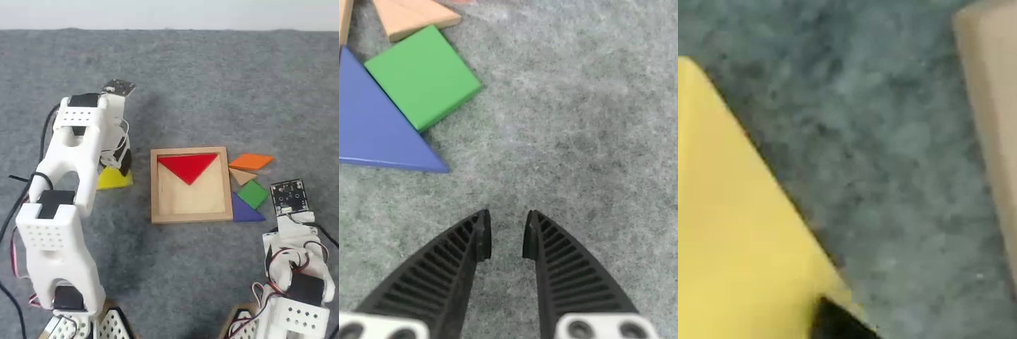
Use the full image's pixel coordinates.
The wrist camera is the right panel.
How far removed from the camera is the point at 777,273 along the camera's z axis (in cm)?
11.2

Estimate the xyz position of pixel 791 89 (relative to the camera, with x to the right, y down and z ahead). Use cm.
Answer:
(-0.8, -1.2, 10.1)

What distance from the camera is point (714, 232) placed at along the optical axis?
0.106m

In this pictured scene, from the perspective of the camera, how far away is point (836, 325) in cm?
11.2

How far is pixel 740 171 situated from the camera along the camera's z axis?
0.348 ft

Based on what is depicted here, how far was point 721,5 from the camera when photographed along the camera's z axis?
0.308 ft

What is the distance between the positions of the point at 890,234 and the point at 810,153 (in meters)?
0.020

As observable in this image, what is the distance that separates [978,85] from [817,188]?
1.09 inches

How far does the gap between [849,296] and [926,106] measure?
1.39 inches

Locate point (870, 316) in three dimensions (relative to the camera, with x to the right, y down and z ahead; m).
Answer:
(0.004, 0.026, 0.125)

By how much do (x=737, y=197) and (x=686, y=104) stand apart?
1.7 centimetres

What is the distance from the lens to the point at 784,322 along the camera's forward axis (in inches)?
4.58

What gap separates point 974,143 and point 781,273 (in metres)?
0.036

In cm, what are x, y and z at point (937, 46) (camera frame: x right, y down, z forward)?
(1.2, -1.7, 10.4)

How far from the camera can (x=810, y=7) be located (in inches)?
3.80

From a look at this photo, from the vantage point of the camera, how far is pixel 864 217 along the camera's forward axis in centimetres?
11.4

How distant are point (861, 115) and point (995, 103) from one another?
0.019 m

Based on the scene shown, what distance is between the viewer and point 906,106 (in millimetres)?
106
